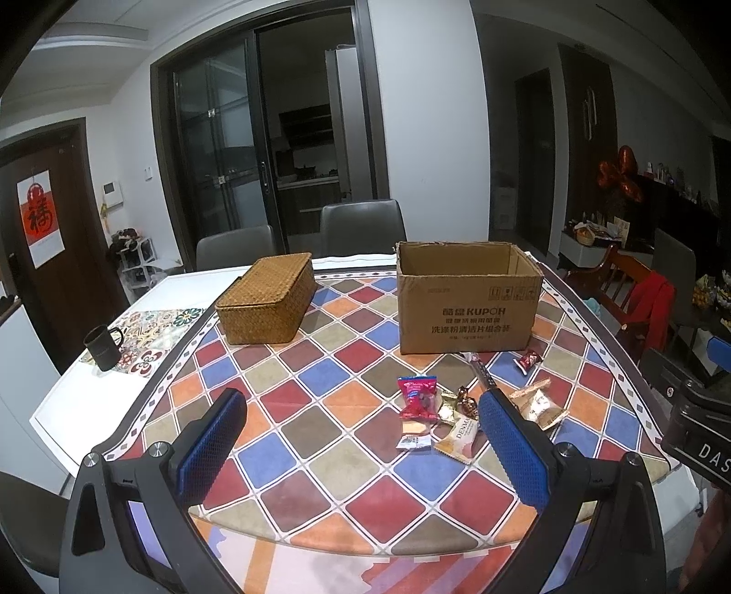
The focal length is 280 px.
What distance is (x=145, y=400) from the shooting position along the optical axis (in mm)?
414

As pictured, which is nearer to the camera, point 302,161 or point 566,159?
point 566,159

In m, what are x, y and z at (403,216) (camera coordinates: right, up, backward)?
(0.239, 0.543, -1.552)

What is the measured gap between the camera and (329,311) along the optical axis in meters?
0.63

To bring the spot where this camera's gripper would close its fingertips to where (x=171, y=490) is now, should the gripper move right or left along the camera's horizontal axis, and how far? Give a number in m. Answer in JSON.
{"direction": "left", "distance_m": 0.050}

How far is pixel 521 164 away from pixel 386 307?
11.644ft

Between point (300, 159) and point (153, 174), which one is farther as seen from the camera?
point (300, 159)

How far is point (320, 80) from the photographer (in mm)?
2662

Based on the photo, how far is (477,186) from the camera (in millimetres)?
1407

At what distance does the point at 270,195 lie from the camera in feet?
5.33

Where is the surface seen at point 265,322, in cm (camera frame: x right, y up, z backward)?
(-18.6, -2.3, -51.8)

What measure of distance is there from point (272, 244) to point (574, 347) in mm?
1021

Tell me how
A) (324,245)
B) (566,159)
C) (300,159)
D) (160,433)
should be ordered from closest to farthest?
(160,433), (324,245), (566,159), (300,159)

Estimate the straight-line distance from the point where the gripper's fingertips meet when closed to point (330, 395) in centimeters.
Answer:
30.4

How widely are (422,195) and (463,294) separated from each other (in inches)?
49.79

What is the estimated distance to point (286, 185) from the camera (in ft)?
10.99

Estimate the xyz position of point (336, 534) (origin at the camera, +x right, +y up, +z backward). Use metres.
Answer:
(-0.028, -0.240, -0.231)

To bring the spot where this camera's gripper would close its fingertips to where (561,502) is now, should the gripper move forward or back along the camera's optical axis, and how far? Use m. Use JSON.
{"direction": "back", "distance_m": 0.087}

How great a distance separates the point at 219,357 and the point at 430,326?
1.356ft

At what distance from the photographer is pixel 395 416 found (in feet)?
1.22

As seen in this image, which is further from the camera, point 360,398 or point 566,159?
point 566,159

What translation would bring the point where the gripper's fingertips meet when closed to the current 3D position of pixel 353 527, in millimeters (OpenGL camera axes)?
(-9, -200, -107)

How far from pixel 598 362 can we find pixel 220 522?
2.123ft

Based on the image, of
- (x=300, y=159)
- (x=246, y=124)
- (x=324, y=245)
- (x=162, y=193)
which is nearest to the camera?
(x=324, y=245)

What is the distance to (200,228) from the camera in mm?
1807

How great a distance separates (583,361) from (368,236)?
1.02 m

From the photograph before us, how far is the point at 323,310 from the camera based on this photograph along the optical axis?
630mm
